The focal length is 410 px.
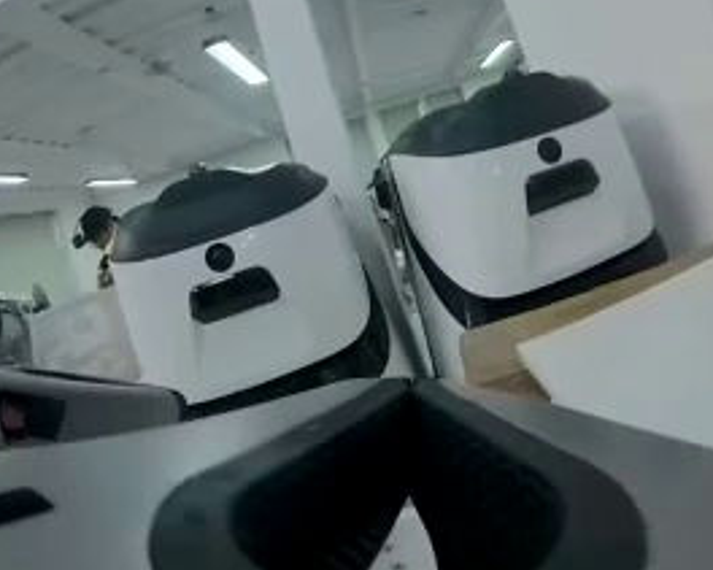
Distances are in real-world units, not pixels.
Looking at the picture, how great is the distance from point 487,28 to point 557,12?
4.122 metres

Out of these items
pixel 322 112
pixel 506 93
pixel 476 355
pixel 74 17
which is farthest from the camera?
pixel 74 17

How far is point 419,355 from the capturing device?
3.459 ft

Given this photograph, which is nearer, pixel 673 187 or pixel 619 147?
pixel 619 147

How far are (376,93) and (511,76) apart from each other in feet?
16.122

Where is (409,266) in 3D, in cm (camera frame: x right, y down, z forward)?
(13.1, -4.5, 102.8)

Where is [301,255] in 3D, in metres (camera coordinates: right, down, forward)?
(-0.110, -0.057, 0.817)

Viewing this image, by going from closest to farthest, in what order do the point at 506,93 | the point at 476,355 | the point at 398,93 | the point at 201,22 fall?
the point at 476,355 < the point at 506,93 < the point at 201,22 < the point at 398,93

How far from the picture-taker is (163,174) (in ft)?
20.306

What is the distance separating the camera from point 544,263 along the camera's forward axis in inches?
29.18

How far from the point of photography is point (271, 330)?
824 millimetres

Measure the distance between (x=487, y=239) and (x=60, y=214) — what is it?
23.272 feet

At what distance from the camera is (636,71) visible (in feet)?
2.494

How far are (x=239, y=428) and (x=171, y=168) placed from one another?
6959 millimetres

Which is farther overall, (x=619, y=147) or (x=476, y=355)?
(x=619, y=147)

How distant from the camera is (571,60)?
1.034 m

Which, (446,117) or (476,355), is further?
(446,117)

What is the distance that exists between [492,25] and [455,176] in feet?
15.468

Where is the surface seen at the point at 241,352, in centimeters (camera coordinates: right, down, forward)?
(-22.4, 13.5, 81.8)

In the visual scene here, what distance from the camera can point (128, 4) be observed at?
85.00 inches

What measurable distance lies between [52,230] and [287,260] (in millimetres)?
6921

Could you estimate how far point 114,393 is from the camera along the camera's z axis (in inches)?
7.56

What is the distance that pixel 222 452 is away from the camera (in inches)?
3.01
